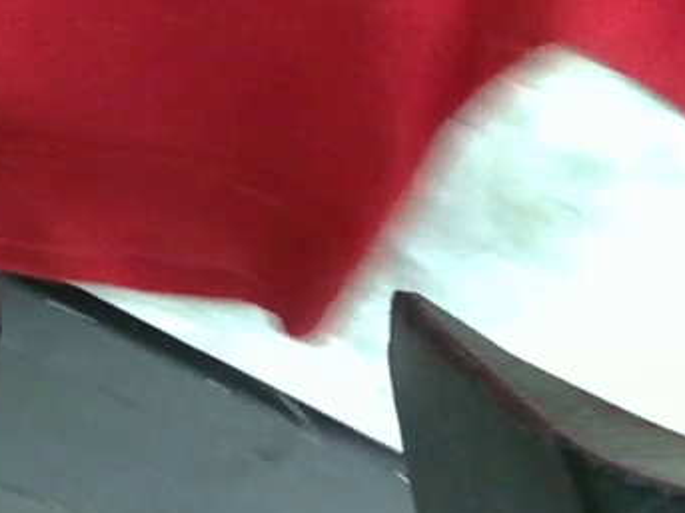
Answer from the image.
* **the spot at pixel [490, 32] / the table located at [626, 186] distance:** 5.5 centimeters.
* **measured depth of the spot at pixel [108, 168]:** 14.6 centimeters.
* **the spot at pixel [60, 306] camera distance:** 17.0 centimeters.
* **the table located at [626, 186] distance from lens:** 17.9 centimeters.
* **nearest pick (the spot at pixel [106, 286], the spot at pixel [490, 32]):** The spot at pixel [490, 32].
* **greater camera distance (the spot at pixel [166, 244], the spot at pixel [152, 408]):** The spot at pixel [152, 408].
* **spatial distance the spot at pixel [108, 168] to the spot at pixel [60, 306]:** 4.1 centimeters.
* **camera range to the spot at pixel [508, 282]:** 19.3 centimeters.
